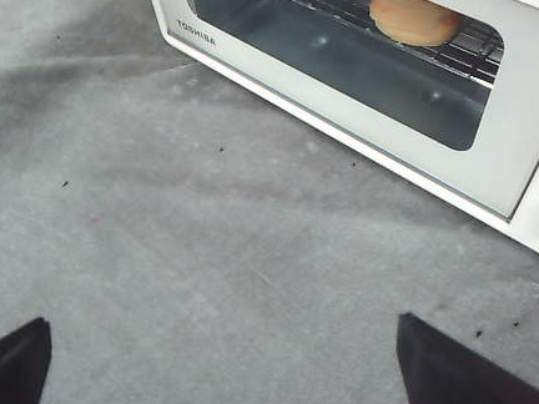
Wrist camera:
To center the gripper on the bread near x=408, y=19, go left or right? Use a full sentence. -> To bring the tool in line with the bread near x=408, y=19, nudge it right.
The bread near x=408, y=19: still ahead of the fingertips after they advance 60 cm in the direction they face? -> nope
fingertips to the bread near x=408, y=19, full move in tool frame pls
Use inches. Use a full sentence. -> Move the gripper 4.1 in to the right, 2.0 in up and 9.2 in forward.
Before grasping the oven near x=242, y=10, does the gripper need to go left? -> nope
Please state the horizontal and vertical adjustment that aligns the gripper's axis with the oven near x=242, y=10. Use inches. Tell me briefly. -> Shift 0.6 in to the right and 1.9 in up.
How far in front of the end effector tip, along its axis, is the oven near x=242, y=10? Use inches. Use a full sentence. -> The fingertips would draw even with the oven near x=242, y=10 after a forward move of 15.8 in.
